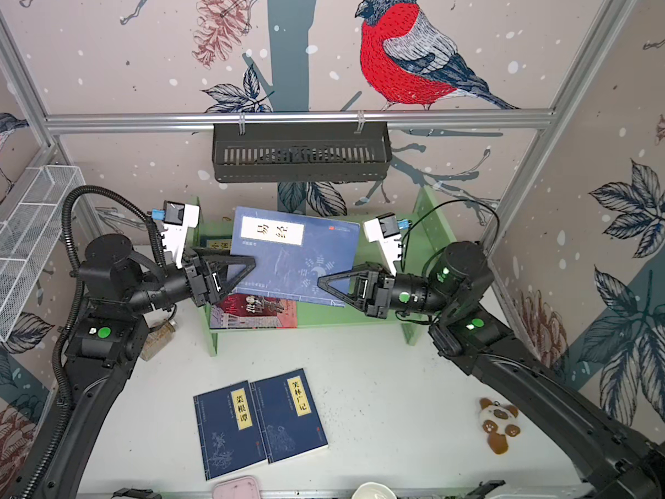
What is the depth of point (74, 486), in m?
0.427
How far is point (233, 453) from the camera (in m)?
0.830
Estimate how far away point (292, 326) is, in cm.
89.2
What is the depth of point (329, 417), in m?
0.894
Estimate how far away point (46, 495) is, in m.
0.396
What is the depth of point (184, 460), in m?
0.832
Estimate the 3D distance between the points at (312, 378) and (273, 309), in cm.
19.1
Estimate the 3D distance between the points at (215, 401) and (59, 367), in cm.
48.7
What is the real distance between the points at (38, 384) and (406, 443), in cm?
85.2
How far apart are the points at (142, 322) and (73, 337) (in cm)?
8.6
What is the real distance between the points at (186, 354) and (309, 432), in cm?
35.5
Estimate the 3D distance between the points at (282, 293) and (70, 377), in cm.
30.2
